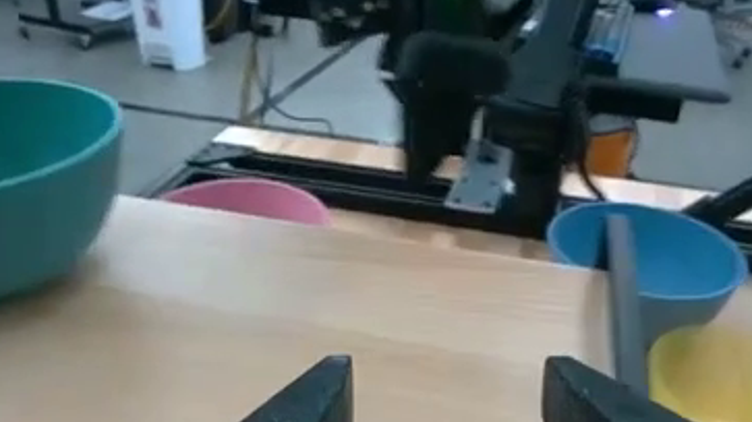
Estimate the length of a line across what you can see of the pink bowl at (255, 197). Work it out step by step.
Actual size ≈ 12.7 cm
Edges: (187, 186), (328, 209)
Size in pixels = √((328 - 187)² + (209 - 186)²) = 143 px
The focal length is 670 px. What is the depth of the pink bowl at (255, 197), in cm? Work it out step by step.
Distance from the camera = focal length · actual size / size in pixels = 670 · 12.7 / 143 = 59.5 cm
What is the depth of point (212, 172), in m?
0.74
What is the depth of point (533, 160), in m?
0.66
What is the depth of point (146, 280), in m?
0.32
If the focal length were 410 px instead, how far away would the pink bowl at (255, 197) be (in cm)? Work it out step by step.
Distance from the camera = focal length · actual size / size in pixels = 410 · 12.7 / 143 = 36.4 cm
